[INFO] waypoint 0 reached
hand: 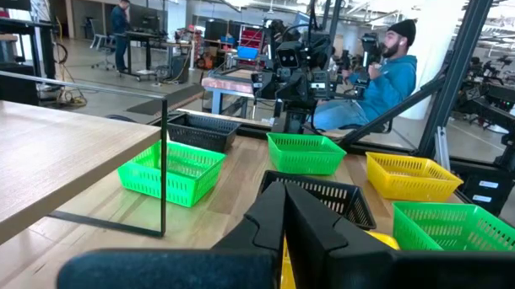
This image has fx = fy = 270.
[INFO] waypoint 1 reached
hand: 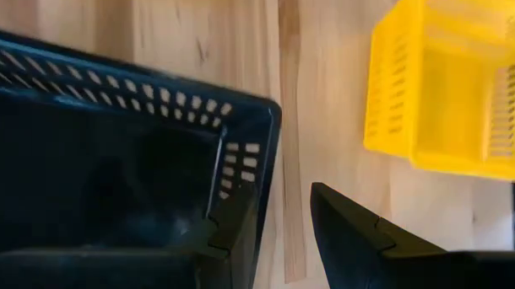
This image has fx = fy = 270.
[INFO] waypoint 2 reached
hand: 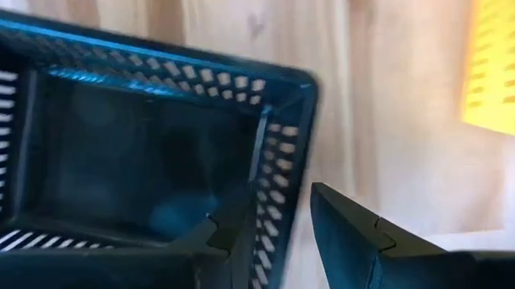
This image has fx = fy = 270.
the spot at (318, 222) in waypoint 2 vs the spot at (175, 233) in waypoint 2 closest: the spot at (318, 222) in waypoint 2
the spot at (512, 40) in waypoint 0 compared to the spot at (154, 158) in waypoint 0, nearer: the spot at (154, 158) in waypoint 0
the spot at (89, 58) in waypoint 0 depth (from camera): 12.1 feet
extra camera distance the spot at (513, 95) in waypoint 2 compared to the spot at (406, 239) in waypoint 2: 0.2 feet
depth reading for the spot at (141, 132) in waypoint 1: 0.5 feet
